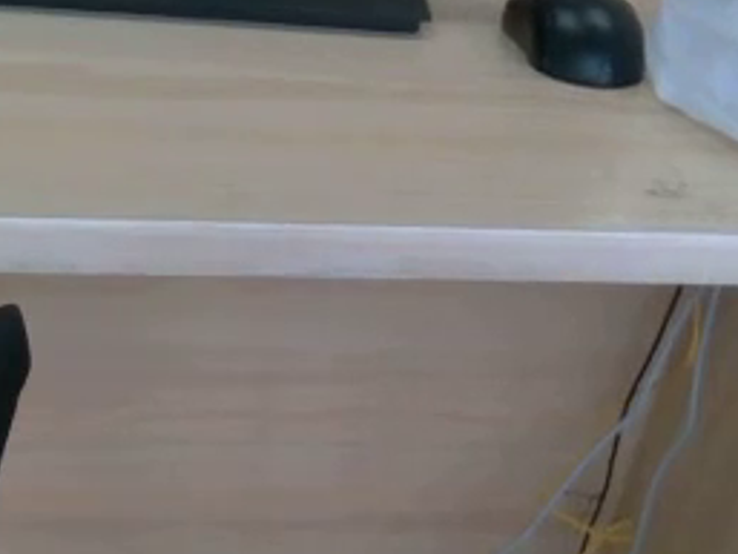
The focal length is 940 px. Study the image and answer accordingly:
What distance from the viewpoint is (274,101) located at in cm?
37.4

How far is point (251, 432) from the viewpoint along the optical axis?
92.3 cm

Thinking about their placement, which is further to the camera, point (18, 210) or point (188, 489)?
point (188, 489)

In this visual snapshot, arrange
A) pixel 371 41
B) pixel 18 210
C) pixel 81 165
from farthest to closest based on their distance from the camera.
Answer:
pixel 371 41 → pixel 81 165 → pixel 18 210

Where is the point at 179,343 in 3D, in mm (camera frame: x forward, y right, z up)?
(855, -178, -62)

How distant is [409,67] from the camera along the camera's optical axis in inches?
16.86

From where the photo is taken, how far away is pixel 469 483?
100.5 cm

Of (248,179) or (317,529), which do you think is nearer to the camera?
(248,179)

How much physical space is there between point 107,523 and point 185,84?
70.9cm

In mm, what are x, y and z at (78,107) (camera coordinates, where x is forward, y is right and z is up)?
(348, -109, 62)

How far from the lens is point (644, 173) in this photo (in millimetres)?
351

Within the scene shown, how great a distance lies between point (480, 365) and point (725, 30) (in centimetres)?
56.9

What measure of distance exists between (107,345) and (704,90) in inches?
23.78

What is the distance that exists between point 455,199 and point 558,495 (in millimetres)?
777

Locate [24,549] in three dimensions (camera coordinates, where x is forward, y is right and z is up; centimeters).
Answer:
(97.3, -37.7, -29.6)

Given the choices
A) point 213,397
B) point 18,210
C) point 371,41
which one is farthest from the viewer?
point 213,397

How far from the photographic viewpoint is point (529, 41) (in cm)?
44.6

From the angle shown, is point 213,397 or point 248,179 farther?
point 213,397

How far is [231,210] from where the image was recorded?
0.948ft

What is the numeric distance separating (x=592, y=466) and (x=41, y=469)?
0.576m

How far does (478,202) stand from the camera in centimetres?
31.3

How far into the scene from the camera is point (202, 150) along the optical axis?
32.6 cm

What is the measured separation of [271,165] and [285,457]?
0.667m
